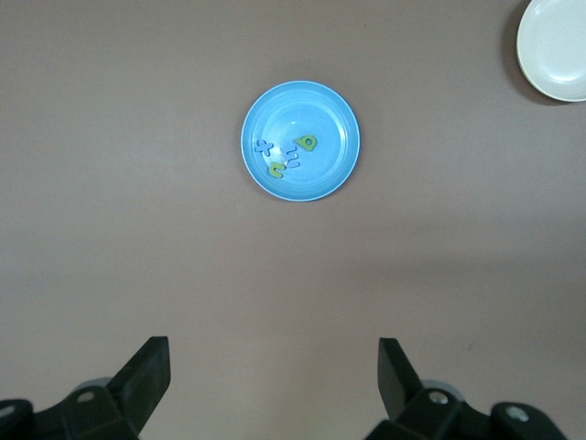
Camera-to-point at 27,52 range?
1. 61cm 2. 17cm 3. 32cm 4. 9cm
1.
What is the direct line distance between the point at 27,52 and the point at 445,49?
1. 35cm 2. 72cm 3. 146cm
2.
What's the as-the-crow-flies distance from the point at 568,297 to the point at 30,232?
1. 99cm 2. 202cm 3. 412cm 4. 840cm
1.
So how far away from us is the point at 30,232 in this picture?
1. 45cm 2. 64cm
2.
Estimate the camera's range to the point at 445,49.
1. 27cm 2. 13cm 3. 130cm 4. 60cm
4.
